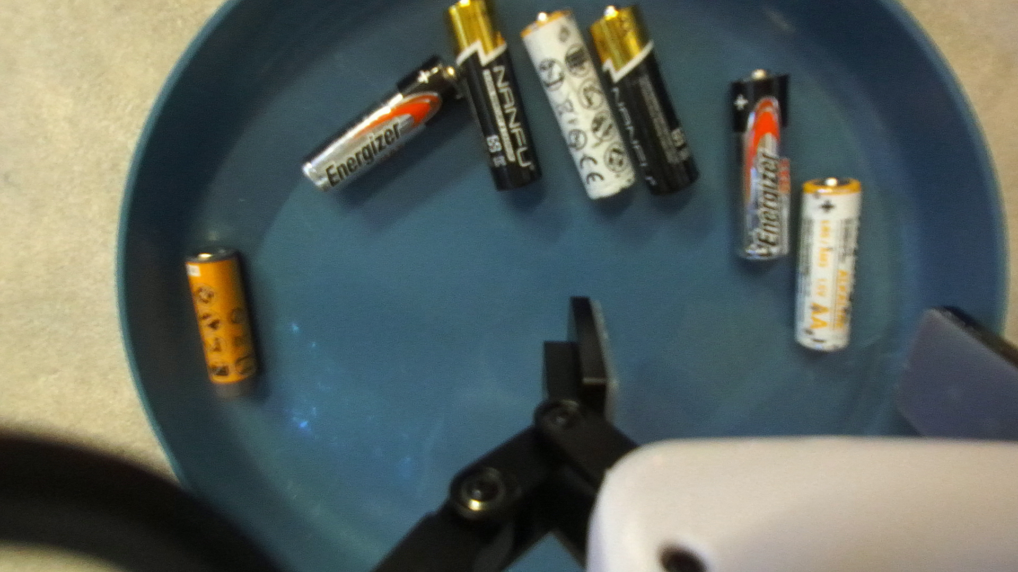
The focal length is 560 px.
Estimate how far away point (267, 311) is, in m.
0.188
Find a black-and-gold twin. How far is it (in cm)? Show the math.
Pixel: (492, 102)
Opposite edges: (468, 99), (517, 86)
Size in the image = sqrt((517 - 468)^2 + (99 - 86)^2) = 51 px
Real size ≈ 1.3 cm
Distance from the camera = focal length * real size / size in the image = 560 * 1.3 / 51 = 14.3 cm
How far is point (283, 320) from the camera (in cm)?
18.9
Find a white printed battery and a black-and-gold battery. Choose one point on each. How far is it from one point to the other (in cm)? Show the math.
White printed battery: at (578, 106), depth ≈ 14.6 cm
Black-and-gold battery: at (647, 106), depth ≈ 14.6 cm
Difference across the image ≈ 1.8 cm
Depth difference = 14.6 - 14.6 = 0.0 cm
Total distance = sqrt(difference across the image^2 + depth difference^2) = sqrt(1.8^2 + 0.0^2) = 1.8 cm
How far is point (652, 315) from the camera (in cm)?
18.0
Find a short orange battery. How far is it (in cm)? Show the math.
Pixel: (224, 318)
Opposite edges: (210, 253), (234, 382)
Size in the image = sqrt((234 - 210)^2 + (382 - 253)^2) = 131 px
Real size ≈ 4.4 cm
Distance from the camera = focal length * real size / size in the image = 560 * 4.4 / 131 = 18.8 cm
